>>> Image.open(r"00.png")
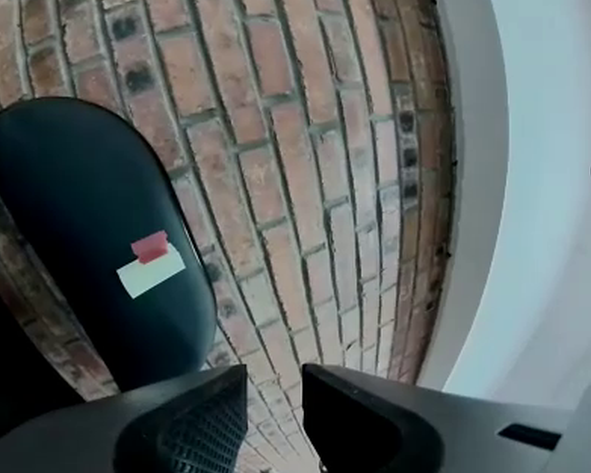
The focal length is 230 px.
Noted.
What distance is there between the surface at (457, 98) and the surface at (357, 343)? 0.594 m
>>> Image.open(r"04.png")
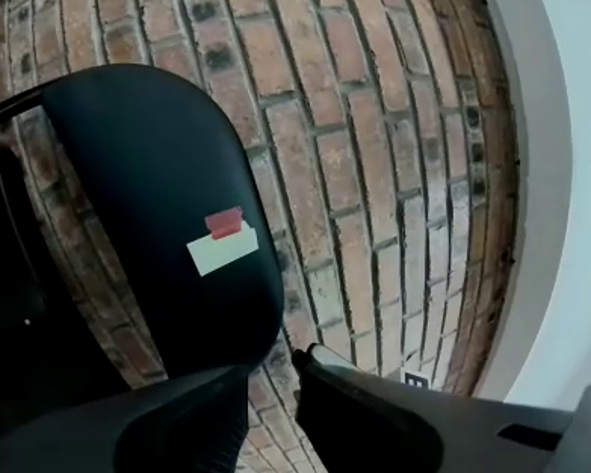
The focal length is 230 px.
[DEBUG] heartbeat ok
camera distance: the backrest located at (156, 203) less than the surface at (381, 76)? yes
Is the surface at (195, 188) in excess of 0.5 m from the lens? no
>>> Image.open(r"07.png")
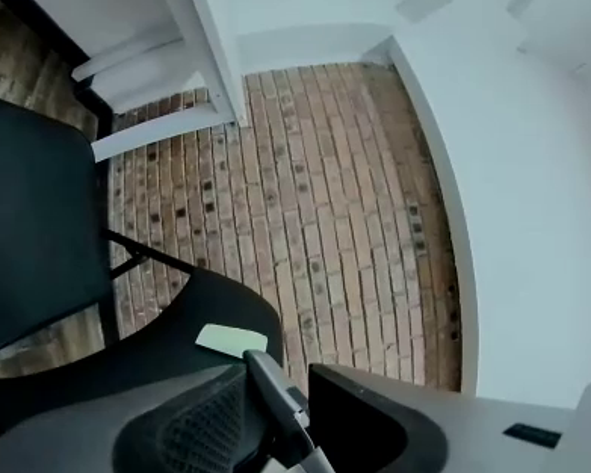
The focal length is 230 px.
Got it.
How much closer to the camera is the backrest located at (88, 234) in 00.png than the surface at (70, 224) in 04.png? 0.046 m
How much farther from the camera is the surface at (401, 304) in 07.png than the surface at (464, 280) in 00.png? 0.289 m
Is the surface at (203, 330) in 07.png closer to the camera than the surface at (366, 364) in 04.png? yes
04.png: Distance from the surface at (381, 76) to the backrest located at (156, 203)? 0.336 m
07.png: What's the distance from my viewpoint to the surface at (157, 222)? 0.763 m
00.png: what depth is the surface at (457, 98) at 0.385 m
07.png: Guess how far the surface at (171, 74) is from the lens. 0.764 m
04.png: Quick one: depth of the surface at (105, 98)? 0.164 m
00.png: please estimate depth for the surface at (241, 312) 0.367 m
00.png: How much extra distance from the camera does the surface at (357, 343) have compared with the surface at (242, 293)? 0.175 m
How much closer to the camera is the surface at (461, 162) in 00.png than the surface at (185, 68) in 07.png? 0.346 m
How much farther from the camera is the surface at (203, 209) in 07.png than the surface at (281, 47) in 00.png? 0.513 m
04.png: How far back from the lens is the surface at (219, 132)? 0.232 m
